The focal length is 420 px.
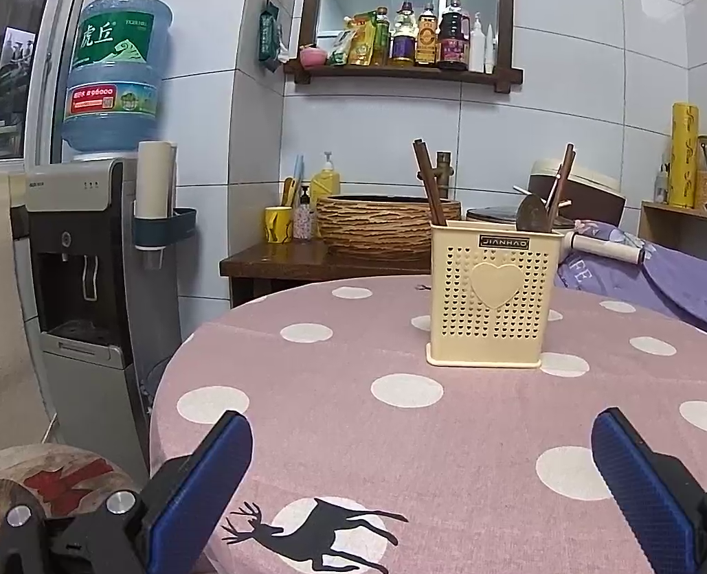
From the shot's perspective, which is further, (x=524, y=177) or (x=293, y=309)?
(x=524, y=177)

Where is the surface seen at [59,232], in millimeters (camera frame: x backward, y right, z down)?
(-809, -695, -124)

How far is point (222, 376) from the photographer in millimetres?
427

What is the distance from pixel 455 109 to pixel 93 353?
4.139 ft

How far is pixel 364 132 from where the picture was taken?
1.32m

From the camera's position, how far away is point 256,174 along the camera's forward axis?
1.19m

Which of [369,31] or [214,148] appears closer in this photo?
[214,148]

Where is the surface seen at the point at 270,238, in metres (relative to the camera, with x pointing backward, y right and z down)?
(-1.259, -0.253, -0.145)

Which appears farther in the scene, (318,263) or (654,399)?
(318,263)

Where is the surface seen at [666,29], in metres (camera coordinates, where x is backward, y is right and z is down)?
(-1.039, 1.122, -0.996)

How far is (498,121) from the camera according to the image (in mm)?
1253

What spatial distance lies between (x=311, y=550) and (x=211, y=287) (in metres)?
0.96

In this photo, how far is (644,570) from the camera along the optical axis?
0.521 feet

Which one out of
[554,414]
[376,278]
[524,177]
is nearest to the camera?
[554,414]

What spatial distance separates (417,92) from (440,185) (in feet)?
1.10

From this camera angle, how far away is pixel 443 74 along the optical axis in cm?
117.7

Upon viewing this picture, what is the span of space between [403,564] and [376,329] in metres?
0.38

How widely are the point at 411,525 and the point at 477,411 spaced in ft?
0.51

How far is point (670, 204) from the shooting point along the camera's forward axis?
108.0cm

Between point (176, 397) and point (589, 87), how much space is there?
1479mm

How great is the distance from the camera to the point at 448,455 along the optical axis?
30.0cm

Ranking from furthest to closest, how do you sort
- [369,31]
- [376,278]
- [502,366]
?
[369,31], [376,278], [502,366]

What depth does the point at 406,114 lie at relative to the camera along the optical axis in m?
1.29
